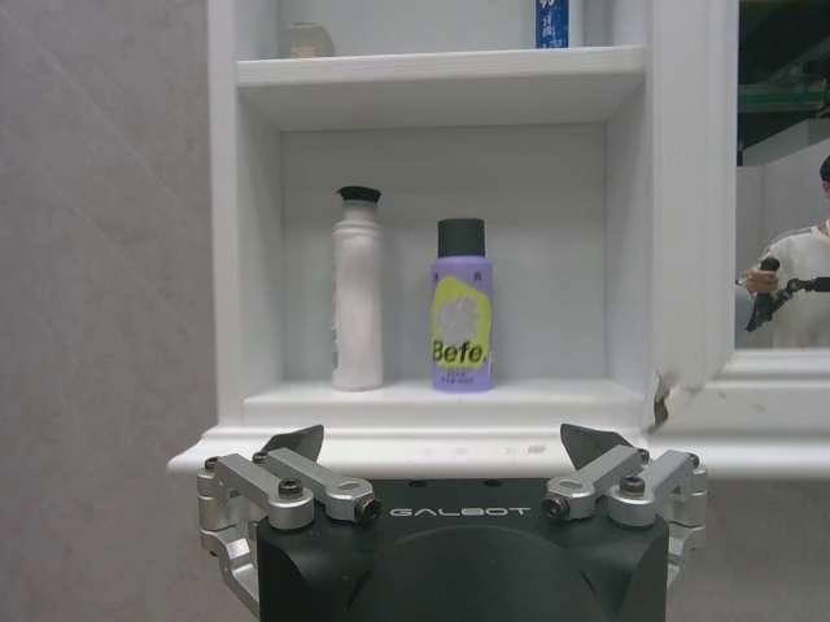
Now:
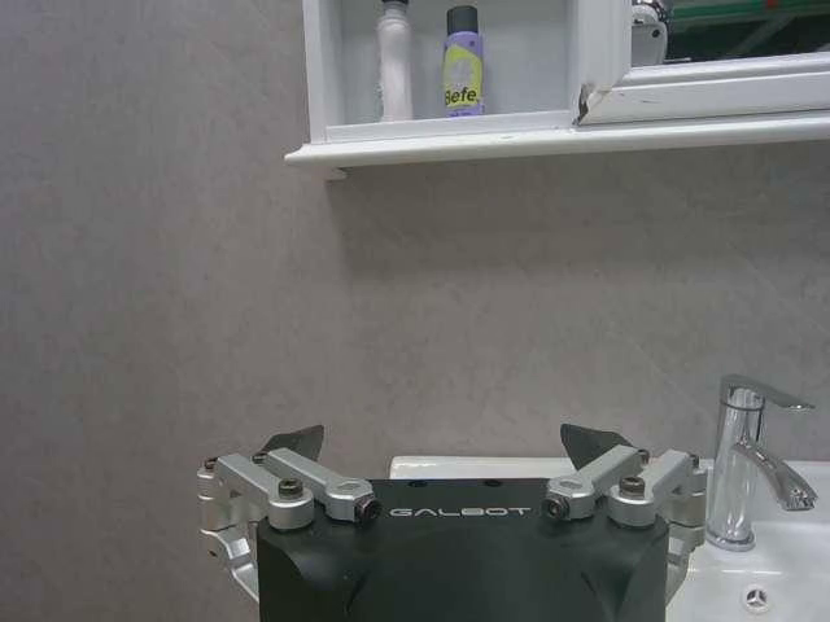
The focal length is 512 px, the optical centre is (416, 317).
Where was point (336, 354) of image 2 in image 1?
out of view
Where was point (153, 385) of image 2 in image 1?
out of view
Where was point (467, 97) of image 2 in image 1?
[469, 357]
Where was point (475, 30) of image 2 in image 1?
[481, 252]
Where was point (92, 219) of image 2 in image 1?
out of view
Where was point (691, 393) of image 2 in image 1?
out of view
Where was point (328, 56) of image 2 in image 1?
[254, 279]
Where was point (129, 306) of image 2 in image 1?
out of view
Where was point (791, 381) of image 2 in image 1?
out of view
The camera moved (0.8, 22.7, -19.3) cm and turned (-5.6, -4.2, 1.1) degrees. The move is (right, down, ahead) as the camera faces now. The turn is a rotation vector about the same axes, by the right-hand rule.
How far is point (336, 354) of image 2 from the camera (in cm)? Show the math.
Same point in image 1: out of view, so can't triangulate
Estimated depth ≈ 68.1 cm
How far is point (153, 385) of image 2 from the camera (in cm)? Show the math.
Same point in image 1: out of view, so can't triangulate
Estimated depth ≈ 72.5 cm
